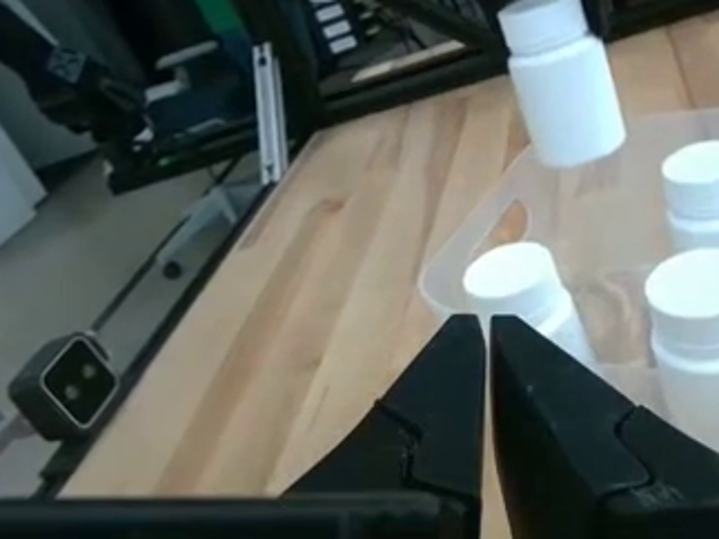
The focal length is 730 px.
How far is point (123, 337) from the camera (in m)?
2.606
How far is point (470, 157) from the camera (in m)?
0.591
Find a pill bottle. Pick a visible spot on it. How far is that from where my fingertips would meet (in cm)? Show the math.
Where the fingertips would meet: at (499, 354), depth ~ 10.9 cm
Pill bottle: at (559, 70), depth ~ 29.2 cm
Forward = object depth - fingertip depth = 29.2 - 10.9 = 18.3 cm
Right of the fingertips ~ 4.2 cm
Down from the fingertips ~ -8.3 cm
Distance = sqrt(forward**2 + right**2 + down**2) = sqrt(18.3**2 + 4.2**2 + (-8.3)**2) = 20.5 cm
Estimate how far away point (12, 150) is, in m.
4.180
